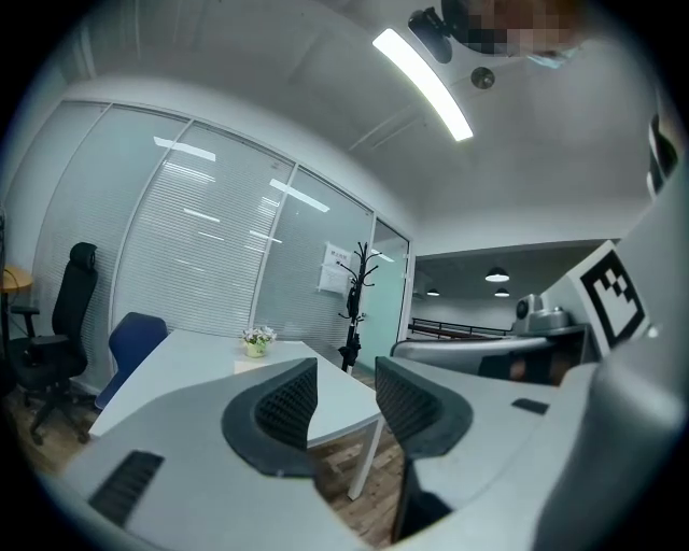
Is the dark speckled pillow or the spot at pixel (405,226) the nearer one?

not found

Is the spot at pixel (376,292) or the spot at pixel (305,180) the nearer one?

the spot at pixel (305,180)

Okay, the spot at pixel (337,240) versus the spot at pixel (226,353): which one's closer to the camera?

the spot at pixel (226,353)

